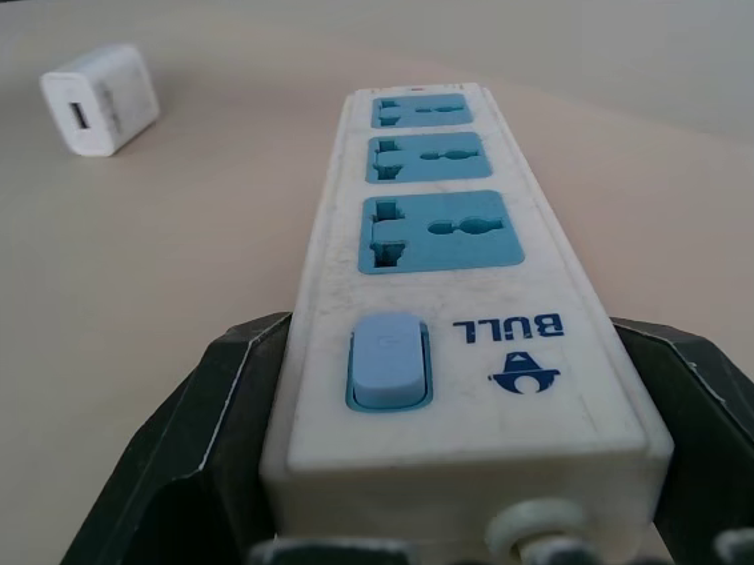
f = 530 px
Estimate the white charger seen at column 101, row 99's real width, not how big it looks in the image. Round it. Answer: I'd put it at 5 centimeters.
